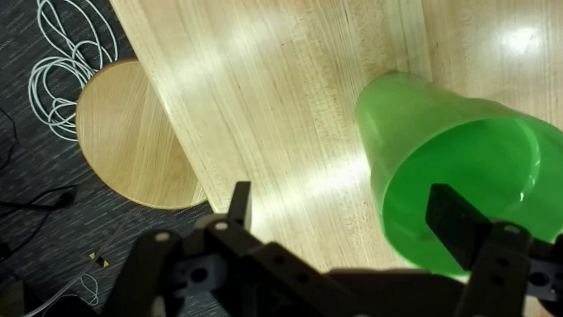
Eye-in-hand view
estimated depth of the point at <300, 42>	10.6 in
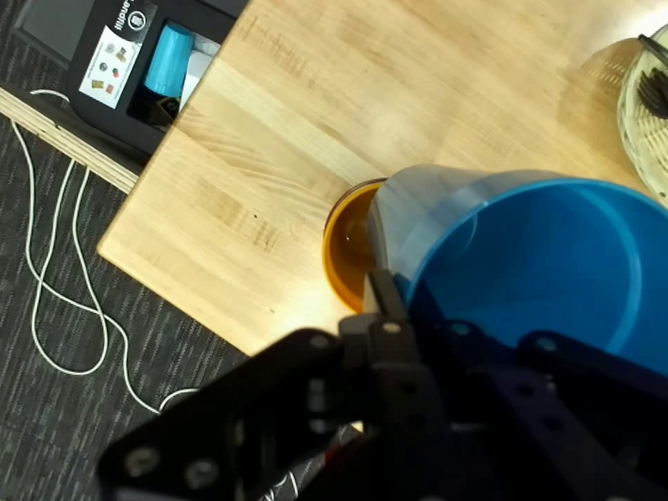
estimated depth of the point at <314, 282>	20.6 in
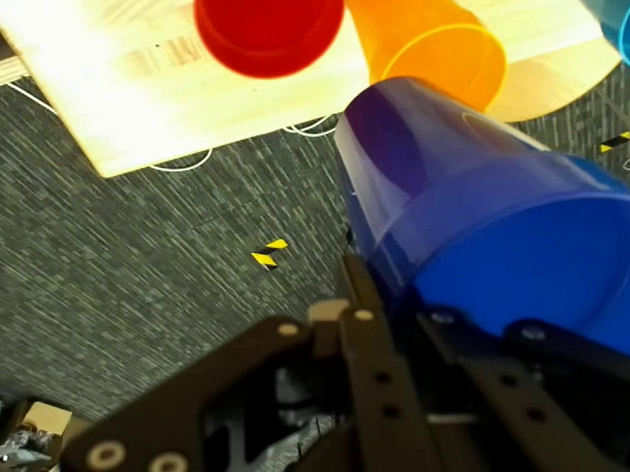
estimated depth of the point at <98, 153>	21.1 in
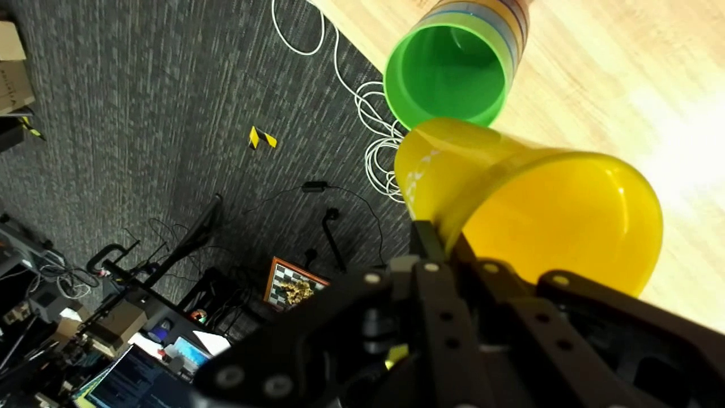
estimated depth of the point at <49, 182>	134.8 in
